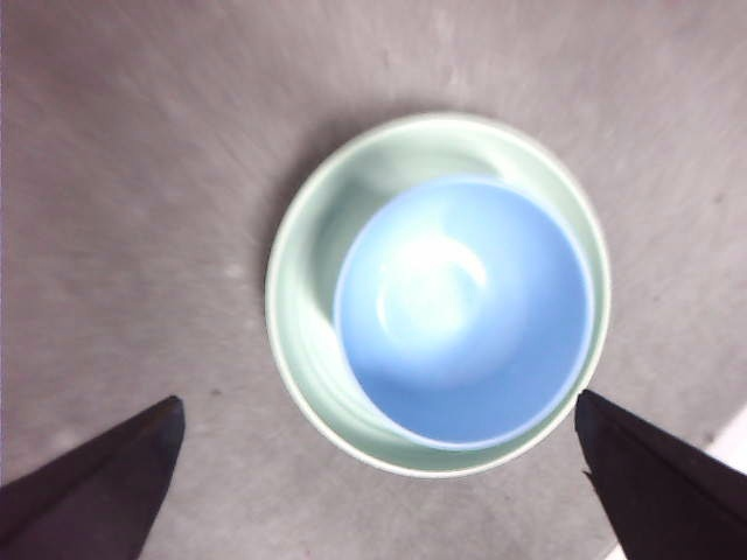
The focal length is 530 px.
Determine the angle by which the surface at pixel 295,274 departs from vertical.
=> 50 deg
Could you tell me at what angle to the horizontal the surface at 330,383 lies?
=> 21 deg
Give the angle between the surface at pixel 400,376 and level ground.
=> 57 deg
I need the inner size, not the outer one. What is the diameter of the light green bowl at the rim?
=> 19 cm
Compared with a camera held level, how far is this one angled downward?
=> 79 deg
